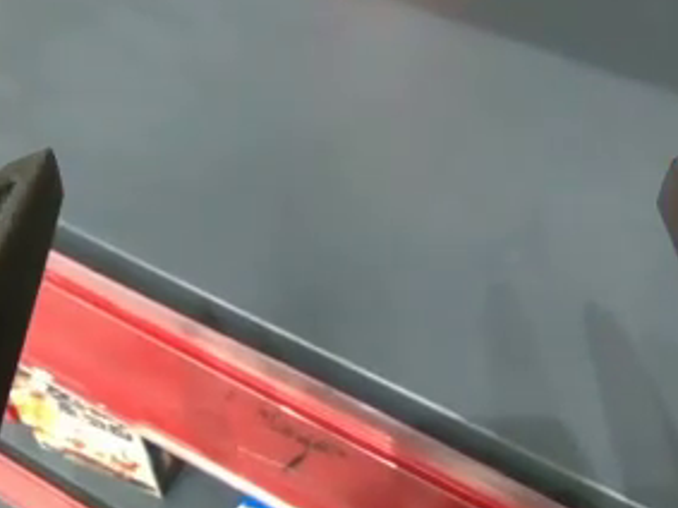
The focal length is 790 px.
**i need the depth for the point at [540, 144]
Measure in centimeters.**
Maybe 24.5cm.

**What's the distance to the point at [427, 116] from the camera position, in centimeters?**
I'd say 25.2cm.

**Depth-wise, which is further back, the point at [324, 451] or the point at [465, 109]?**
The point at [465, 109] lies farther out.

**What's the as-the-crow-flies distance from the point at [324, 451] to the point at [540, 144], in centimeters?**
Somewhere around 11.5cm.

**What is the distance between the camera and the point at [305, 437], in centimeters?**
21.3cm.

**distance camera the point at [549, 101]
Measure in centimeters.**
About 25.4cm.

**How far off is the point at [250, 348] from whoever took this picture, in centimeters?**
Depth: 21.0cm.

